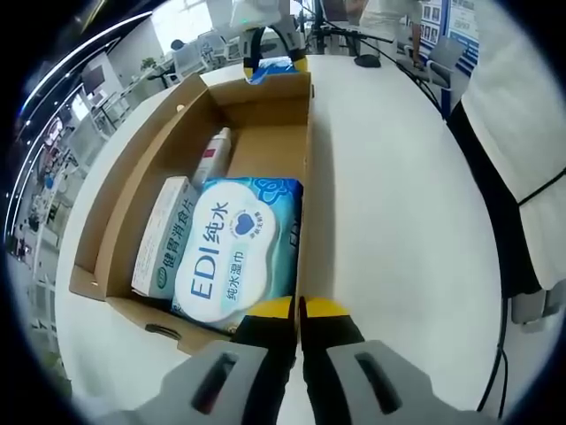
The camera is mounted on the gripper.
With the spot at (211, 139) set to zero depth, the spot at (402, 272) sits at -7 cm.
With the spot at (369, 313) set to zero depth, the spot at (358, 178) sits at 7 cm.
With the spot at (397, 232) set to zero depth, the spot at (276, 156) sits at 6 cm.
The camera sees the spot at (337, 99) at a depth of 31 cm.
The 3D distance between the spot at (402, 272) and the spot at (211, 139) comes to 29 cm.
